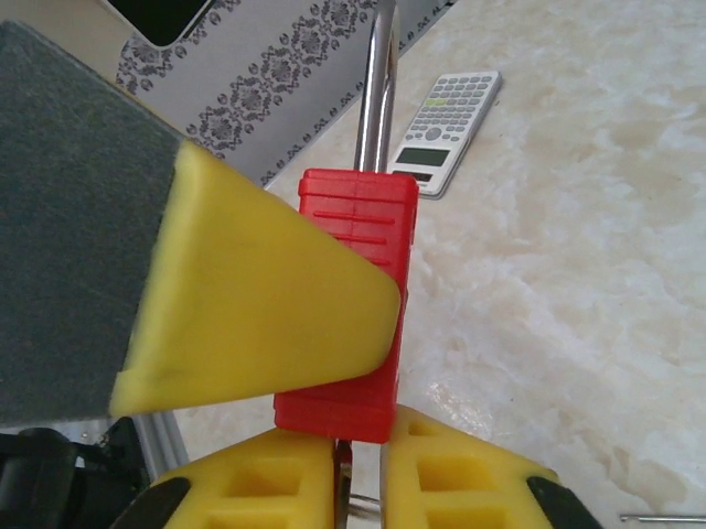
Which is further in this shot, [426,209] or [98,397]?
[426,209]

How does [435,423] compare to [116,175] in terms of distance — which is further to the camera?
[435,423]

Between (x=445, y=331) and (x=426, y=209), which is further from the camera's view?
(x=426, y=209)

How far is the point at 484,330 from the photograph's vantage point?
1.143ft

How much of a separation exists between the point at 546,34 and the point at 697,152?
238 millimetres

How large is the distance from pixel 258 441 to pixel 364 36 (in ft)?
2.30

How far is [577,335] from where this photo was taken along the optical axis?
31.2 centimetres

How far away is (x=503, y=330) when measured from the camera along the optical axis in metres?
0.34

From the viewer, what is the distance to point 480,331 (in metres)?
0.35

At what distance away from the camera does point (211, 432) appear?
431 millimetres

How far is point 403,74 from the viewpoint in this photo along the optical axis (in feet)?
1.92

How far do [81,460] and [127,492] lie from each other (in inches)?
2.08

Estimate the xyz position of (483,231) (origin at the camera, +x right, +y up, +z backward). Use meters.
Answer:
(0.119, 0.034, -0.396)

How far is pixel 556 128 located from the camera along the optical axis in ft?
1.36

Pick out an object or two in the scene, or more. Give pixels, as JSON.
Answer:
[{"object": "thin metal key", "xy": [344, 489]}]

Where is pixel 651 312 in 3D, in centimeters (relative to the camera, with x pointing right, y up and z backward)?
(20.6, -3.0, -29.6)

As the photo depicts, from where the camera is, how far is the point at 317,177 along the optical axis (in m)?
0.07

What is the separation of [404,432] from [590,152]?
0.39 m
